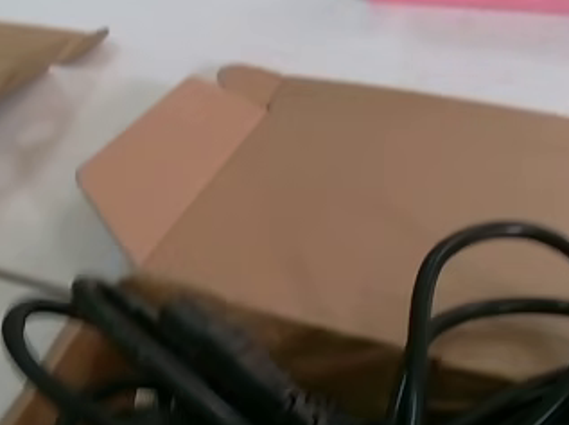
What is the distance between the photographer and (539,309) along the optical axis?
0.829ft

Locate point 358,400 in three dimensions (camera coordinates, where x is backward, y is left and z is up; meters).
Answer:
(-0.263, -0.027, -0.070)

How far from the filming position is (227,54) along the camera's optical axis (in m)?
0.465

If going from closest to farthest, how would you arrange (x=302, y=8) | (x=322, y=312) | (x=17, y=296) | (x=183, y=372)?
(x=183, y=372), (x=322, y=312), (x=17, y=296), (x=302, y=8)

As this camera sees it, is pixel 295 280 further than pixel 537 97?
No

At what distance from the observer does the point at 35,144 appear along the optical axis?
399 millimetres

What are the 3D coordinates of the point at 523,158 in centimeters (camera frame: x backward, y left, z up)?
(-36.4, -11.8, 2.7)

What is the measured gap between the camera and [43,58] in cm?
44.7

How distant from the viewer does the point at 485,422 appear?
23.3 centimetres

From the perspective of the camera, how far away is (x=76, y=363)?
0.242m

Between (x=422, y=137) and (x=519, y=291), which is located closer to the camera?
(x=519, y=291)

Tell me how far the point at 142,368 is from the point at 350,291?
10.3 centimetres

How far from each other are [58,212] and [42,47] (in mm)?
166

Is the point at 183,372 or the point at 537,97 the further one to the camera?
the point at 537,97

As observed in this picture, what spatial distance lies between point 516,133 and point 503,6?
0.152 metres

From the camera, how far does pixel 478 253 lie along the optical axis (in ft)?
0.944

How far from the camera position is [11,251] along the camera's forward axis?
33.8cm

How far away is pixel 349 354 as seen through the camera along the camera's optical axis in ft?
0.836

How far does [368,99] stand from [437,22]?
0.114 metres

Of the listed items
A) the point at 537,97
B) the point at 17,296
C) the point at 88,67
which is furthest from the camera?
the point at 88,67

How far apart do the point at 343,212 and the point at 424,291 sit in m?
0.108

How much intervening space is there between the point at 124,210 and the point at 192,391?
4.64 inches

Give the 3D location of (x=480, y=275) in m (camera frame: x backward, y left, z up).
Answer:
(-0.278, -0.074, -0.024)
